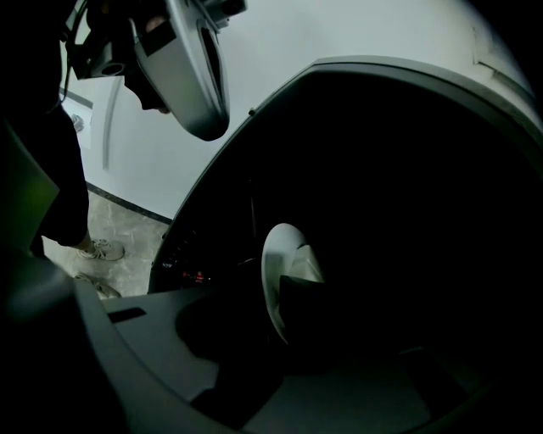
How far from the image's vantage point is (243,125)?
12.5 centimetres

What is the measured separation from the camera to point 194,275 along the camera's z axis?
1.718 feet

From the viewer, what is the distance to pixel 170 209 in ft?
2.030

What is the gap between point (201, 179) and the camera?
0.176 metres

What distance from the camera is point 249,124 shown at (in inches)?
4.91
